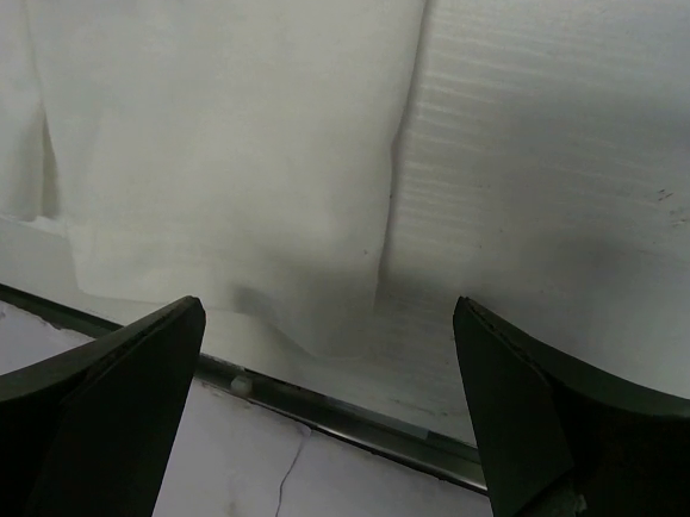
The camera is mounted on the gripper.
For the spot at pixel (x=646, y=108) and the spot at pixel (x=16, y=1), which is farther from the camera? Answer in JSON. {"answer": "spot at pixel (x=16, y=1)"}
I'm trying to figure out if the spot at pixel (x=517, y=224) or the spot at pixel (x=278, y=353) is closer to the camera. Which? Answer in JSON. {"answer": "spot at pixel (x=517, y=224)"}
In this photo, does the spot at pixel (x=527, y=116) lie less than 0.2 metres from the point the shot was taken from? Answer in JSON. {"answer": true}
